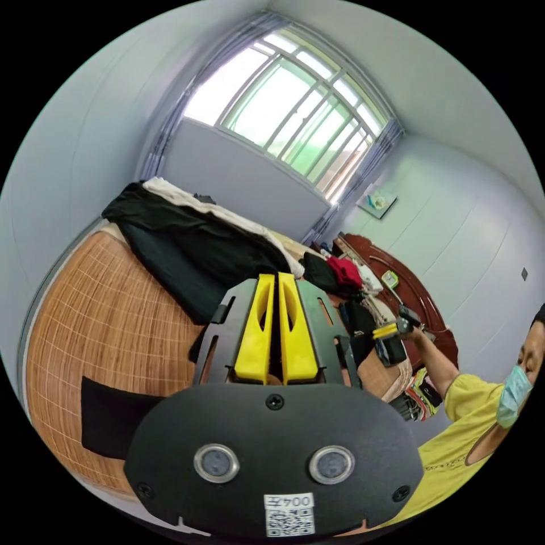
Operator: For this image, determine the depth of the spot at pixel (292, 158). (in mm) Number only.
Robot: 2393
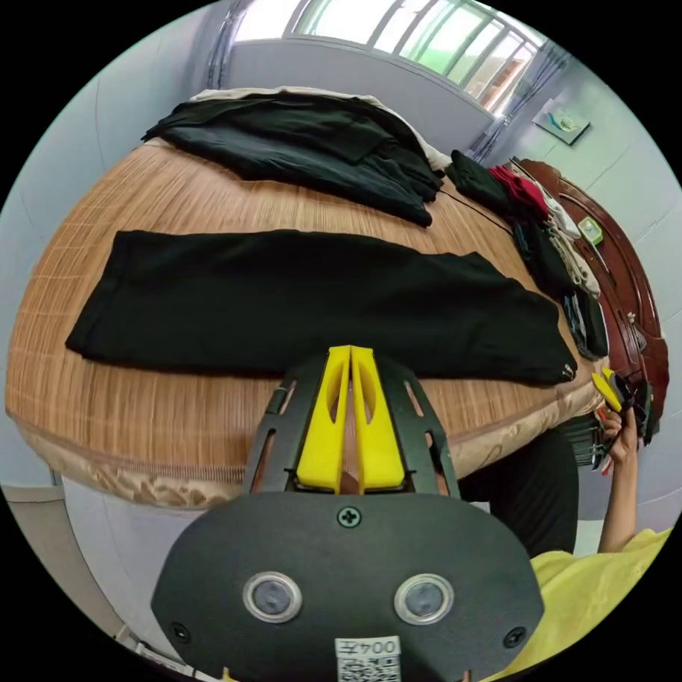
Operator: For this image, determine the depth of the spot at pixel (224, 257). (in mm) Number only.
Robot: 299
